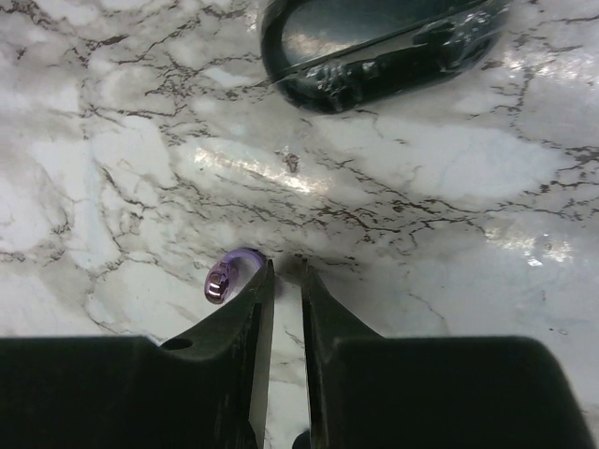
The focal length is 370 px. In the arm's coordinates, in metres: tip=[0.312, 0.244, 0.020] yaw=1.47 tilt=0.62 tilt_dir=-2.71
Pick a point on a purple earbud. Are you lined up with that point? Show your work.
Purple earbud: pixel (226, 275)
Going straight down, the gripper lands at: (292, 268)
Offset right in the image ≈ -0.026 m
Offset up in the image ≈ -0.003 m
Image right, in the arm's axes = (cos(yaw), sin(yaw)) = (cos(1.47), sin(1.47)) = (0.101, 0.995)
Image up, in the arm's axes = (-sin(yaw), cos(yaw)) = (-0.995, 0.101)
Move = offset right * image right + offset up * image up = -0.026 * (0.101, 0.995) + (-0.003) * (-0.995, 0.101) = (0.000, -0.026) m
Target = tip + move = (0.312, 0.244) + (0.000, -0.026) = (0.312, 0.218) m
Distance to move = sqrt(0.000^2 + (-0.026)^2) = 0.026 m
Lined up (within 0.02 m)? 0.026 >= 0.02, so no
